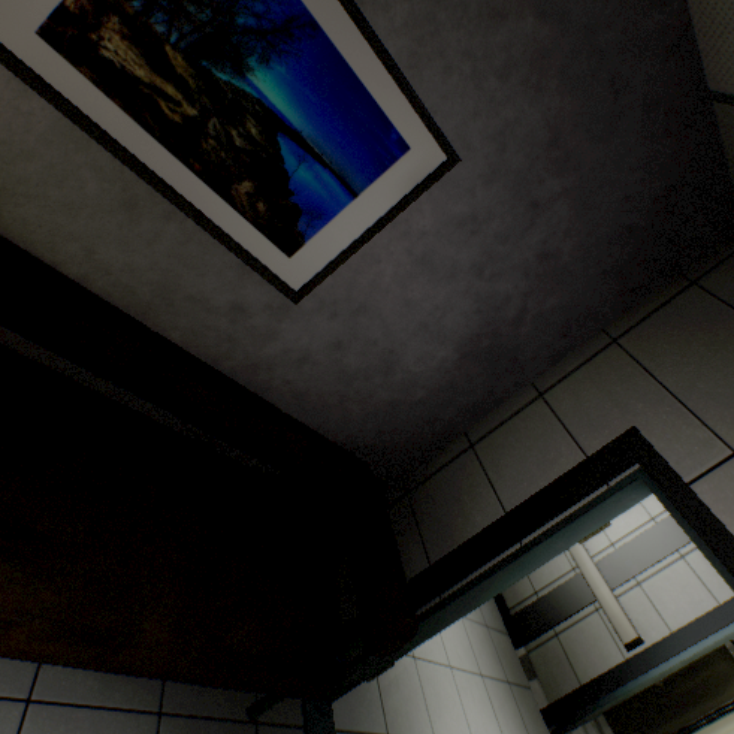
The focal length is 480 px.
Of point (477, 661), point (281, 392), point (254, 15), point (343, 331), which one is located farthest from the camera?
point (477, 661)

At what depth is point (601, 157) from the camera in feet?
6.32

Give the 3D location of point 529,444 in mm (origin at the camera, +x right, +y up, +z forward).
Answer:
(868, -405, 2493)

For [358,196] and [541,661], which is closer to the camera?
[358,196]

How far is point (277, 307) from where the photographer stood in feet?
6.81

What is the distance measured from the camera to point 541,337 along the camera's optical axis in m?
2.49

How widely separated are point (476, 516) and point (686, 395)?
117cm

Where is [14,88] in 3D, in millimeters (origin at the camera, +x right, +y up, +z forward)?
(-1033, 825, 1460)

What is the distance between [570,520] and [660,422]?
611 millimetres

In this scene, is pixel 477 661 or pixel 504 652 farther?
pixel 504 652

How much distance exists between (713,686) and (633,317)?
485cm

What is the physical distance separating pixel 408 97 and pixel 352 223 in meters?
0.50

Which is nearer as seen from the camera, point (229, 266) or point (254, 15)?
point (254, 15)

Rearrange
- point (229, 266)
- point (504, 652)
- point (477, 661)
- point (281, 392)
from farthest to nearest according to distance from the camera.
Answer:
point (504, 652) → point (477, 661) → point (281, 392) → point (229, 266)

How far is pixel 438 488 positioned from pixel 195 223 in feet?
6.11

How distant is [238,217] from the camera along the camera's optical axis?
1.80m

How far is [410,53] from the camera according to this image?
1.57 meters

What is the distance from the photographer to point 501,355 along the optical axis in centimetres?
251

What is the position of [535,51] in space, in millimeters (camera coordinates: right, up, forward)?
(615, 1150, 1627)

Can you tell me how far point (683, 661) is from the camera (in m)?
4.10

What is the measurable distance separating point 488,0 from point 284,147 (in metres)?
0.85

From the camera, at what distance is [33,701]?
5.95ft

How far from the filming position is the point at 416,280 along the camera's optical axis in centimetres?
212
